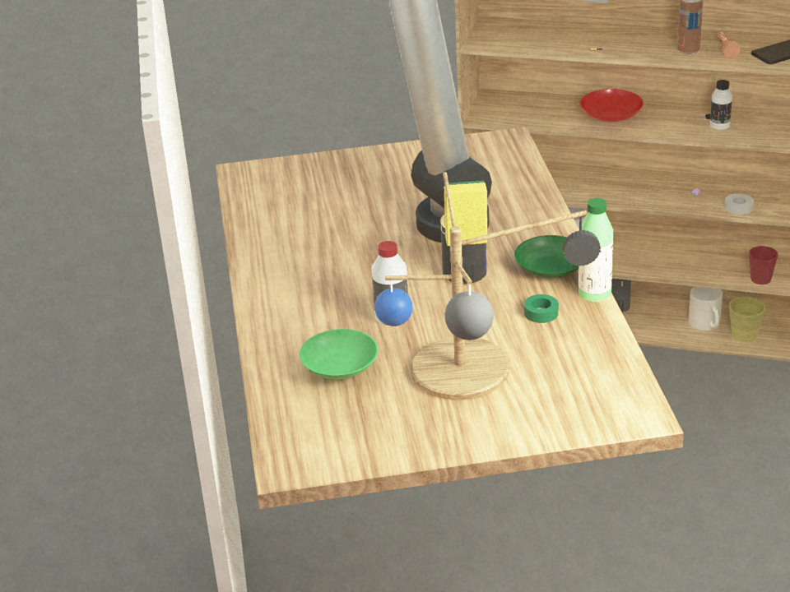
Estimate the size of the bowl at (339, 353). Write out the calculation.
True size ≈ 11.9 cm
Endpoints: (299, 353), (377, 353)
Size in the image = 377 - 299 = 78 px
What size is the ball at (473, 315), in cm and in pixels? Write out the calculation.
True size ≈ 6.5 cm
Endpoints: (444, 315), (493, 315)
Size in the image = 493 - 444 = 49 px
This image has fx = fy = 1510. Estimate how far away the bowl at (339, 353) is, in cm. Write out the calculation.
Depth = focal length · true size / size in the image = 1510 · 11.9 / 78 = 230.4 cm
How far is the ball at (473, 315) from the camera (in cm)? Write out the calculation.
Depth = focal length · true size / size in the image = 1510 · 6.5 / 49 = 200.3 cm
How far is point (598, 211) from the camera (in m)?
2.367
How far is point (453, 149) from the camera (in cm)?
253.8
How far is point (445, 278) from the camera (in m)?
2.210
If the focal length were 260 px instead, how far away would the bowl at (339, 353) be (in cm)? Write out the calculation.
Depth = focal length · true size / size in the image = 260 · 11.9 / 78 = 39.7 cm
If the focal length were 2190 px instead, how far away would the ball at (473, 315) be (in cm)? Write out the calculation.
Depth = focal length · true size / size in the image = 2190 · 6.5 / 49 = 290.5 cm
